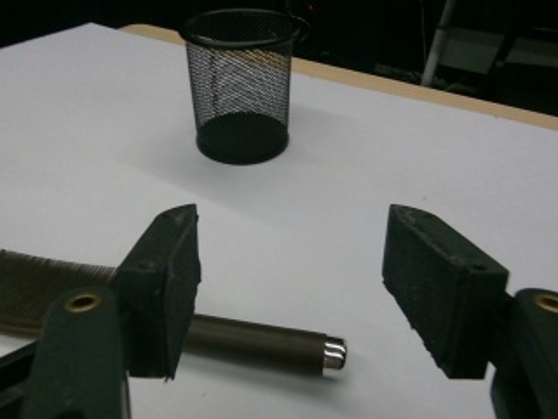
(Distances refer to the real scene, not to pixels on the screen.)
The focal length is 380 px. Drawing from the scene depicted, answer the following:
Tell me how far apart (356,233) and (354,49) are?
5.491ft

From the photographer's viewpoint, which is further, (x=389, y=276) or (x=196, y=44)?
(x=196, y=44)

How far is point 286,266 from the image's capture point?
0.235m

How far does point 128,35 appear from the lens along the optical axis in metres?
0.553

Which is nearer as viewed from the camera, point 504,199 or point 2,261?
point 2,261

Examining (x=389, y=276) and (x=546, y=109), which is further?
(x=546, y=109)

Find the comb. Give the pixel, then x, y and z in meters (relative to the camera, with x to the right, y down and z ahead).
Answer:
(154,315), at (-0.023, 0.020, 0.069)

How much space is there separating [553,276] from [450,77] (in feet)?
5.901

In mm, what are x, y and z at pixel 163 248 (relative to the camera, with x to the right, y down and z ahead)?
(-24, 8, 76)

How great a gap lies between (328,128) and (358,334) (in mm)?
216

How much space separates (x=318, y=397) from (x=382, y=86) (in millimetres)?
411

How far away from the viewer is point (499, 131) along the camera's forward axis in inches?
14.51

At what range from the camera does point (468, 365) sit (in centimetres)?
7.5

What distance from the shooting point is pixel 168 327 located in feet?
0.235

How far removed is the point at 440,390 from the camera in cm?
18.3

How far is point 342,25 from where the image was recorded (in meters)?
1.751

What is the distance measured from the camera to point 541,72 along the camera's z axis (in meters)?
1.037

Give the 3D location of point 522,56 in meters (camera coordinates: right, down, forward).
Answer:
(0.868, -0.546, 1.390)
